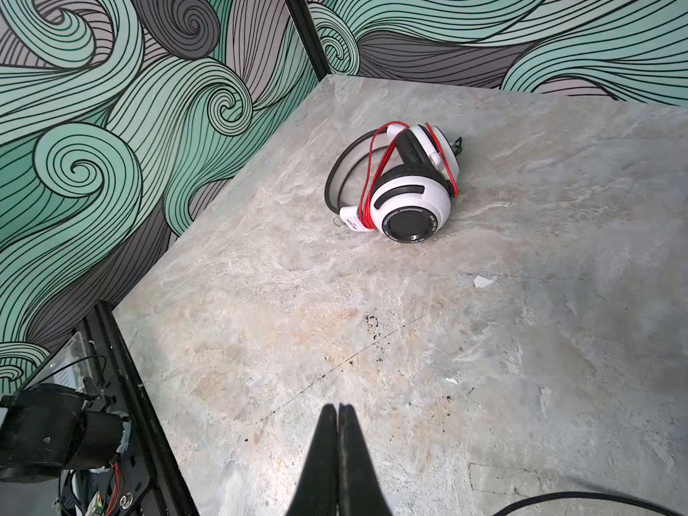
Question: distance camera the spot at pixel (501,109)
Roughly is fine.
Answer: 47 centimeters.

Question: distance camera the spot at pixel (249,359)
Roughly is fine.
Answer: 41 centimeters.

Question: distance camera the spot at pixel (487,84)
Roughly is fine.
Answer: 52 centimeters.

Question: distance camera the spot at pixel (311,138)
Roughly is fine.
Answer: 62 centimeters.

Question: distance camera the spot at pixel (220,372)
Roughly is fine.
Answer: 42 centimeters.

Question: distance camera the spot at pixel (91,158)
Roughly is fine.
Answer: 51 centimeters.

